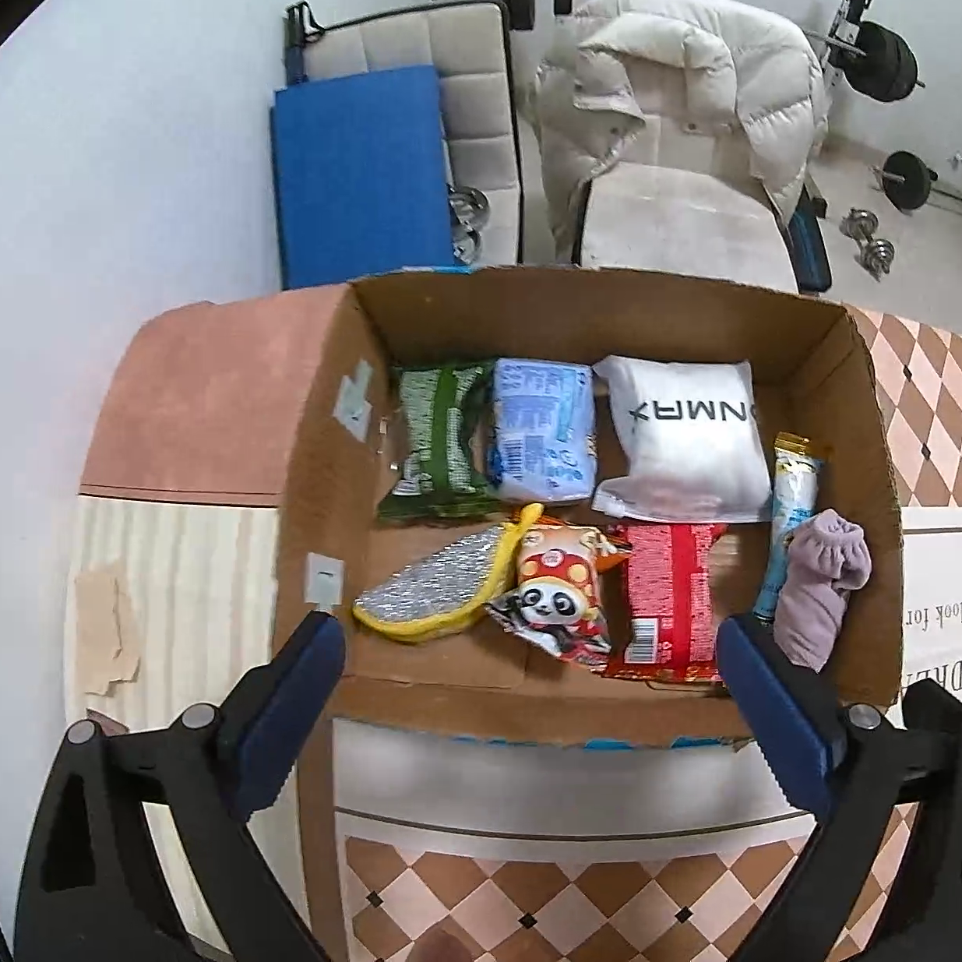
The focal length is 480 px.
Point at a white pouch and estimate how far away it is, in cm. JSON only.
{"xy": [687, 429], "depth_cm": 28.0}
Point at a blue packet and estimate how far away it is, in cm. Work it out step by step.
Position in the image: (540, 457)
Edges: (540, 501), (544, 361)
Apparent span = sqrt((544 - 540)^2 + (501 - 361)^2) = 140 px
Actual span: about 9.6 cm
Distance = focal length * actual span / apparent span = 480 * 9.6 / 140 = 32.9 cm
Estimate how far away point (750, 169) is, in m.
0.762
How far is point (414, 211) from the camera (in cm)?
68.3
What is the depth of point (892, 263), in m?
1.286
